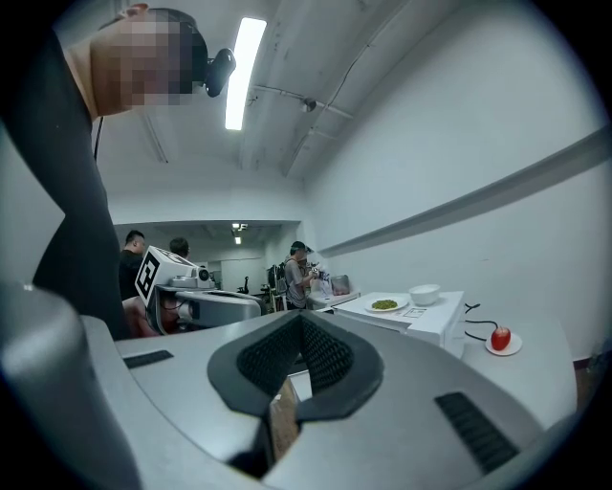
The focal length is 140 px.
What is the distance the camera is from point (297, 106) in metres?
1.58

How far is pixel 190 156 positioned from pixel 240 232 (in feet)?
10.30

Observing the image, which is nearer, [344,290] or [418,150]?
[418,150]

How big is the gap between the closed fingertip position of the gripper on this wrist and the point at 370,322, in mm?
425

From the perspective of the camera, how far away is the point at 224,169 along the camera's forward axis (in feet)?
7.91

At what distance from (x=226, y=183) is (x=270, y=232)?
9.870ft

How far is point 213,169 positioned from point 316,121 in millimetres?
2016

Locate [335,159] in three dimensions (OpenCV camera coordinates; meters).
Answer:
(0.471, -1.283, 2.059)

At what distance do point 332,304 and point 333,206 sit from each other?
56.61 inches

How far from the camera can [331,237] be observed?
2318mm

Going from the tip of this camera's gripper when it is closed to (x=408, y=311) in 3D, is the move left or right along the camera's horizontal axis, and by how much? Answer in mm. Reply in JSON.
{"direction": "right", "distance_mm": 315}

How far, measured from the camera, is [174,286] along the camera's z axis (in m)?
0.14

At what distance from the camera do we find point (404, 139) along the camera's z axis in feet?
3.52

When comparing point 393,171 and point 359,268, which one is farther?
point 359,268

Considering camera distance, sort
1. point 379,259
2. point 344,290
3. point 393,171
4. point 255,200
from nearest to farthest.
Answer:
point 393,171, point 379,259, point 344,290, point 255,200

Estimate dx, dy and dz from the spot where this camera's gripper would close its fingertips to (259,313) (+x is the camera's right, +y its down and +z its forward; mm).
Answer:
(-38, 18, 24)

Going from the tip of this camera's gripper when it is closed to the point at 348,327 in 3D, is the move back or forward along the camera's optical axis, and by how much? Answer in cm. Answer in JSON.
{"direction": "back", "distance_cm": 2.7}

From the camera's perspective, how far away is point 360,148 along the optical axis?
1.59m

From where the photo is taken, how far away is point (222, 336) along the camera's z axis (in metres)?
0.06

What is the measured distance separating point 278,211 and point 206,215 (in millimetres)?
1302

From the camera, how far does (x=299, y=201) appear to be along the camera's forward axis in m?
2.96

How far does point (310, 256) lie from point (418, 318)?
98.88 inches

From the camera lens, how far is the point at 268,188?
8.945ft

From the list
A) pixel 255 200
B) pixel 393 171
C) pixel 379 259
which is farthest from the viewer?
pixel 255 200

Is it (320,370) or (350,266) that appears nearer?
(320,370)

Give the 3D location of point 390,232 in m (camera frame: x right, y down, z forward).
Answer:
(0.958, -0.107, 1.482)

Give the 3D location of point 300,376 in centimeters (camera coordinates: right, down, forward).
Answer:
(-1.7, 54.5, 46.0)
